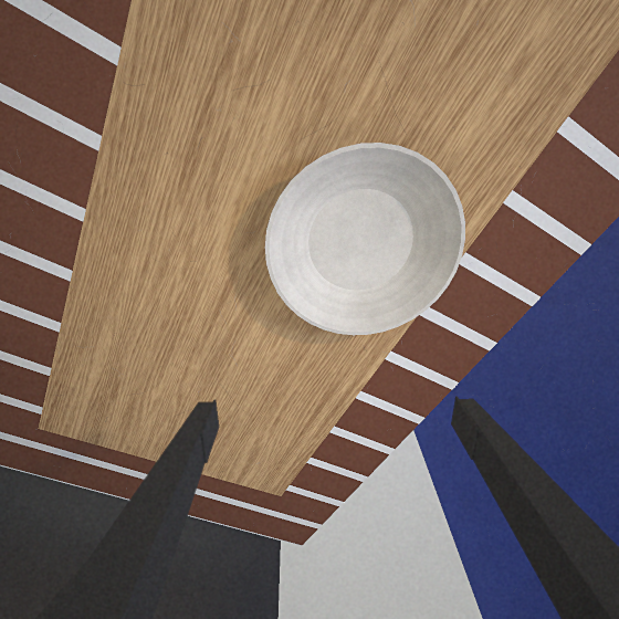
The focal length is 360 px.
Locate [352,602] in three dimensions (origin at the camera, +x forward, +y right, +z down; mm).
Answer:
(2227, 263, 1816)

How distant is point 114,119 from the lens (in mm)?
244

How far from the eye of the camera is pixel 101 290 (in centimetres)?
30.5

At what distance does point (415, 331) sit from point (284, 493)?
0.272 meters

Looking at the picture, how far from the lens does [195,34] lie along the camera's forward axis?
223mm

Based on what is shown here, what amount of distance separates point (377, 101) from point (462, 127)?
64 millimetres

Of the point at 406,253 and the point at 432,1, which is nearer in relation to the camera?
the point at 432,1

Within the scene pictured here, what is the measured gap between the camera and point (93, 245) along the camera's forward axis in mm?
286

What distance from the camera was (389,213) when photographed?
27.8cm

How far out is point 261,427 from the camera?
39.1cm

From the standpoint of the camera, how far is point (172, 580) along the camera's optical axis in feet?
1.582

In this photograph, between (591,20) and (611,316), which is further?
(611,316)

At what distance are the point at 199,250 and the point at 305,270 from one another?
87 millimetres

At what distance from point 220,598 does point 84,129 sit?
576 mm

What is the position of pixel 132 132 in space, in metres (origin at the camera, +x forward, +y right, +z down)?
(0.247, -0.122, -0.122)

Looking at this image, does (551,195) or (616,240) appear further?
(616,240)

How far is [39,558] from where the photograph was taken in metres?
0.433
